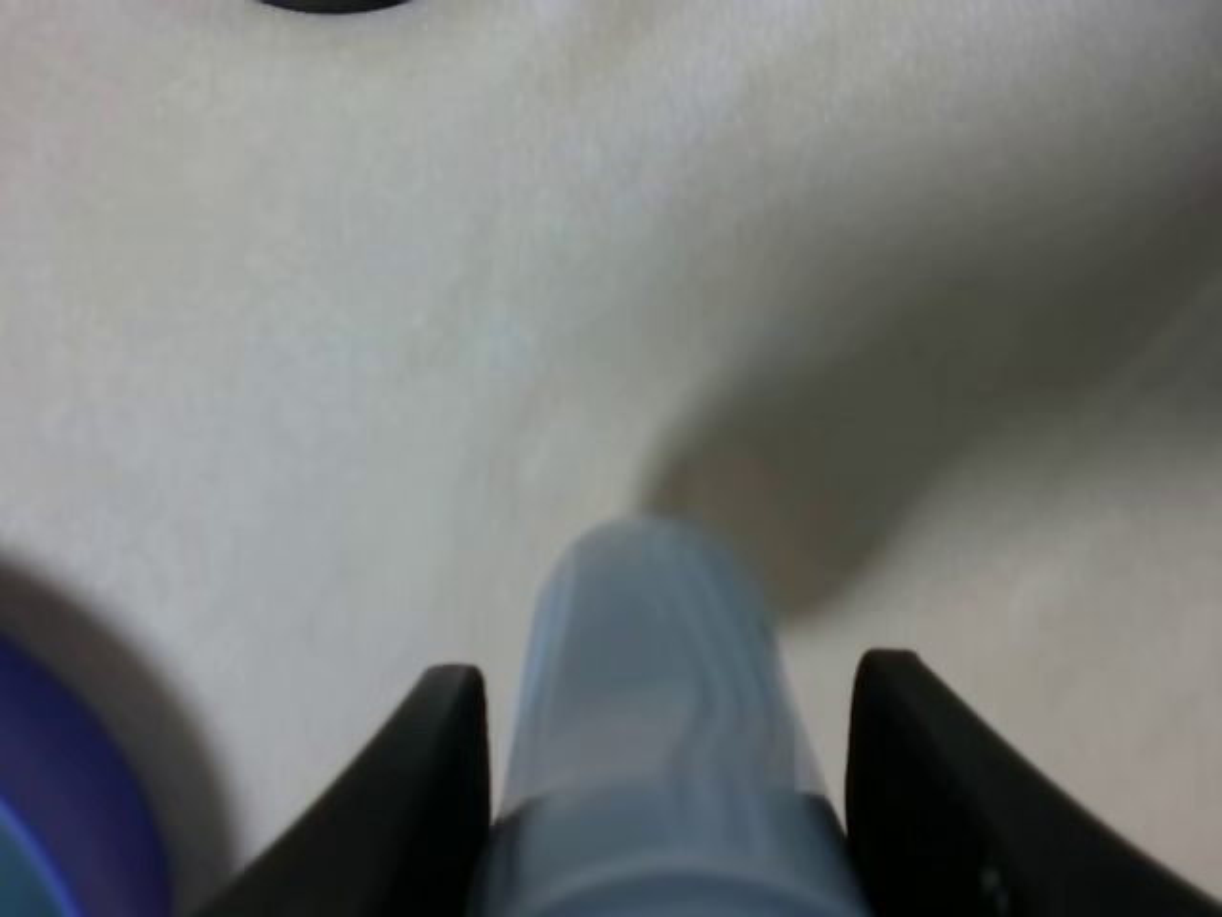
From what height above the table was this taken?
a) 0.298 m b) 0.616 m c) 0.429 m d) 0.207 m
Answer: d) 0.207 m
